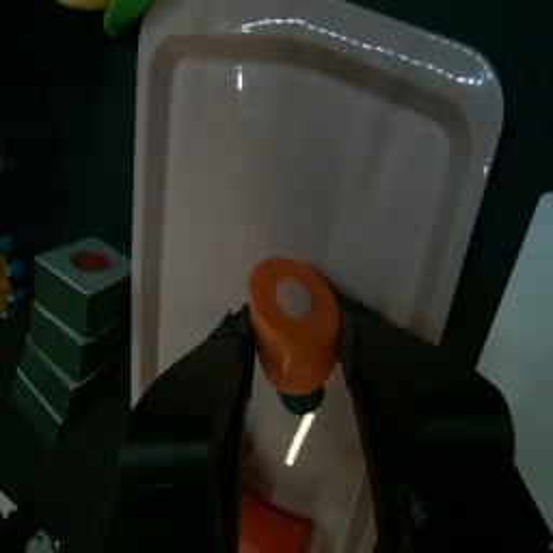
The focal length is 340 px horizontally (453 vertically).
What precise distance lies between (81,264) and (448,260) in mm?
182

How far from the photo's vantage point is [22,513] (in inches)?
12.43

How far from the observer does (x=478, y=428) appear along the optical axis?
0.233ft

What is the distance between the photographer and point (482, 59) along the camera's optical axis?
11.1 cm

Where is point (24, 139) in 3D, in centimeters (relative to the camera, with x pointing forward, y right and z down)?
(18.8, -14.2, -5.7)

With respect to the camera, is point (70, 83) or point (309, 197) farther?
point (70, 83)

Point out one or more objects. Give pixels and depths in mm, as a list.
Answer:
- pink tray [411,195]: 135 mm

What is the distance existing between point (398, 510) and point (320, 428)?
0.244 ft

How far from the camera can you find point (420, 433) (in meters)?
0.073

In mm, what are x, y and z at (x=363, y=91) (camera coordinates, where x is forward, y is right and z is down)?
(134, 34, -55)

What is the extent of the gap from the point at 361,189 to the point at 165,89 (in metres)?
0.103

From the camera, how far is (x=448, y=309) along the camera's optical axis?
0.130 meters

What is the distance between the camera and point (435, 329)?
0.134 metres

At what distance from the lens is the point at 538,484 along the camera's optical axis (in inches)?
5.36

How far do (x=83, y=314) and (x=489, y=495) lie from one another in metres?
0.179

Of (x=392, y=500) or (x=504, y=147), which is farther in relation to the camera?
(x=504, y=147)

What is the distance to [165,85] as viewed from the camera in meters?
0.165

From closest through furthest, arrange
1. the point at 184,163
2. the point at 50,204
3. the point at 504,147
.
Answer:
the point at 504,147 < the point at 184,163 < the point at 50,204
